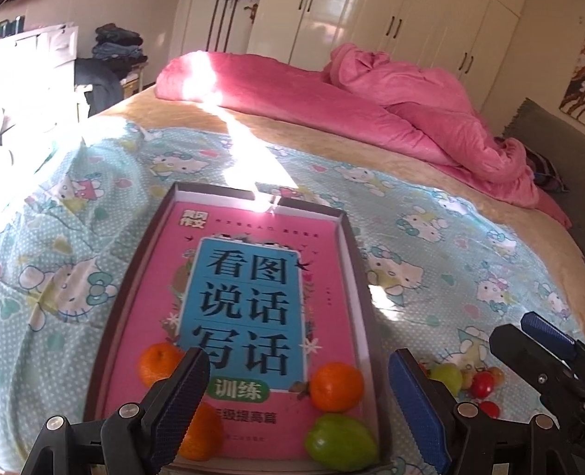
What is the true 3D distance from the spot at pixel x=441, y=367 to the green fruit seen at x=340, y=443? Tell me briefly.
About 0.146 m, straight-line.

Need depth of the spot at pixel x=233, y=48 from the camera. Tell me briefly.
Looks like 2.649 m.

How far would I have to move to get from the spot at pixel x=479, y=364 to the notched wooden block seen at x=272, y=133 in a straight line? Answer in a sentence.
I can't see the notched wooden block here.

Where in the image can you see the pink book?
x=243, y=284

